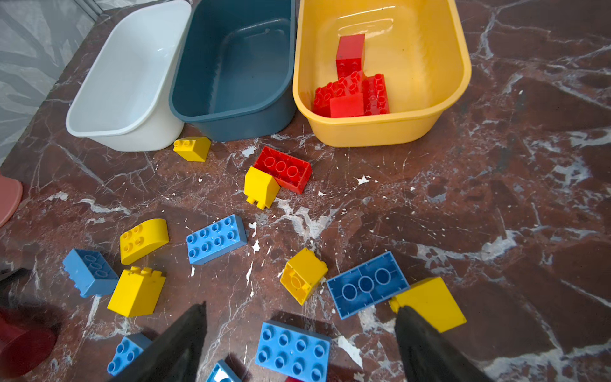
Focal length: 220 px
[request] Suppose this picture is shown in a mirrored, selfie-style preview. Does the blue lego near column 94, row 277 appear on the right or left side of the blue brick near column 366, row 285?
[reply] right
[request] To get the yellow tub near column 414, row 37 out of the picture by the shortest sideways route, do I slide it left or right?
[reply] right
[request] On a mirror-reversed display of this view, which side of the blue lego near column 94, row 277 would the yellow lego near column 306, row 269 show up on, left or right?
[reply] left
